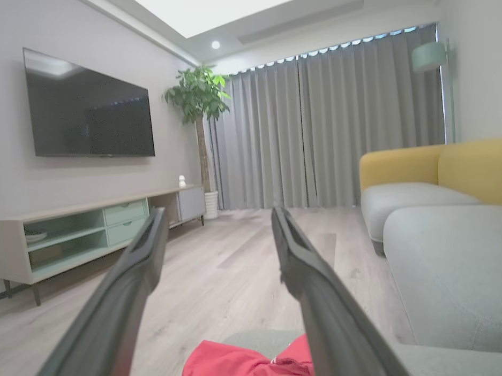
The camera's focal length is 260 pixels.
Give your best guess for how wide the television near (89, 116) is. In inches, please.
Approx. 28.6 in.
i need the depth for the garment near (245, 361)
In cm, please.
Approx. 33.5 cm.
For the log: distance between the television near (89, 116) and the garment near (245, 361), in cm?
Approx. 224.7 cm.
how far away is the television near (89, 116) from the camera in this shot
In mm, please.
Approx. 2115 mm.
